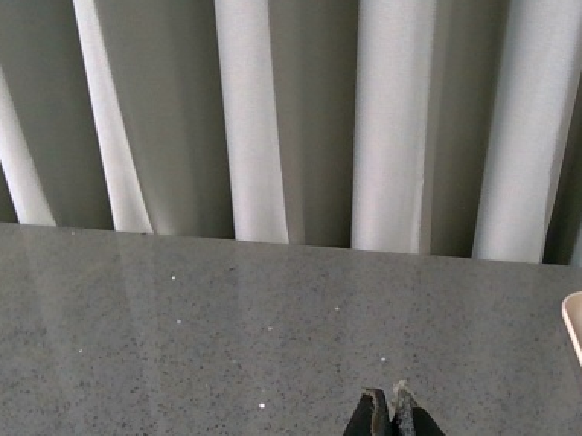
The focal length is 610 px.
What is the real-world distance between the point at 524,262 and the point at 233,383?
34.2 centimetres

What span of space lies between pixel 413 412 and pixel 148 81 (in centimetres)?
56.1

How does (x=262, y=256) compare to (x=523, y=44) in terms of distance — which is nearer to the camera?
(x=523, y=44)

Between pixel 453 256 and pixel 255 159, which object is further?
pixel 453 256

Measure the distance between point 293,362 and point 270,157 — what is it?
0.707 feet

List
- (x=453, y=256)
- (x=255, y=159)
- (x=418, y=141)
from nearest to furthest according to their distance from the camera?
1. (x=418, y=141)
2. (x=255, y=159)
3. (x=453, y=256)

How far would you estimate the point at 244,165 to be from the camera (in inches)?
24.69

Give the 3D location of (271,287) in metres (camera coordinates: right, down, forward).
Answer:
(-0.018, 0.068, 0.590)

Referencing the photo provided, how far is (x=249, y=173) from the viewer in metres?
0.63

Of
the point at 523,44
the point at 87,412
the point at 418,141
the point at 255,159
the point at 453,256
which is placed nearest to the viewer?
the point at 87,412

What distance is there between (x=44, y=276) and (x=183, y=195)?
0.17 meters

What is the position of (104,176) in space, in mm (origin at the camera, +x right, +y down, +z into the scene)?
(-212, -46, 717)

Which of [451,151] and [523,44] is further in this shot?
[451,151]

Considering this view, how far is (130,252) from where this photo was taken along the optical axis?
25.88 inches

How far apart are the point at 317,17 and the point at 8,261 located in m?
0.40

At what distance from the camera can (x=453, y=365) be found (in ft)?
1.57

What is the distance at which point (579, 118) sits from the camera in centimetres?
58.5

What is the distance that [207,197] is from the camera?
699 millimetres

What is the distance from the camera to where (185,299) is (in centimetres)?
57.3

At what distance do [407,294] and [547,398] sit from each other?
169 mm

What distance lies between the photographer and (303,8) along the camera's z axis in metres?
0.56

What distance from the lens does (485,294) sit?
569 millimetres

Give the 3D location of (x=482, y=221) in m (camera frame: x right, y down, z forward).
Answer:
(0.202, 0.004, 0.633)
